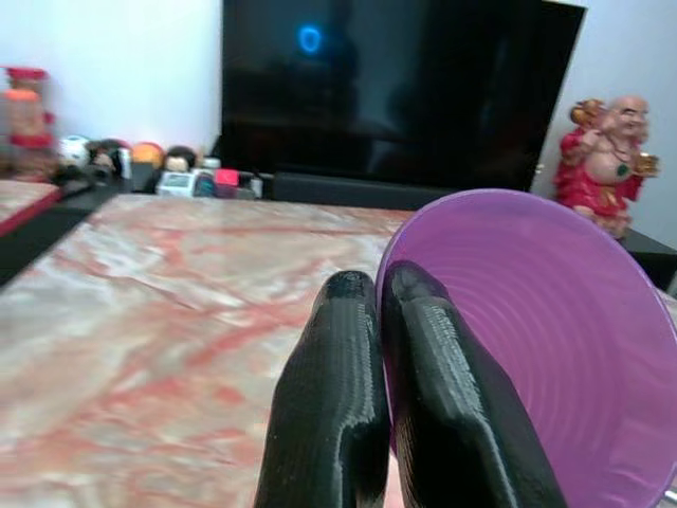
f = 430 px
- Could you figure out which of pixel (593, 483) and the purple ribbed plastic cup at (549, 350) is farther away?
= purple ribbed plastic cup at (549, 350)
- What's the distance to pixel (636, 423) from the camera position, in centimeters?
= 10.0
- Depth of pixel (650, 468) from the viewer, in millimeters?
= 92
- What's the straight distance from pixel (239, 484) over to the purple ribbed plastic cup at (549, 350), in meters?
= 0.230
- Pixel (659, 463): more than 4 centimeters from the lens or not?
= yep
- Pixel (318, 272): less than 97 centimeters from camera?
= yep
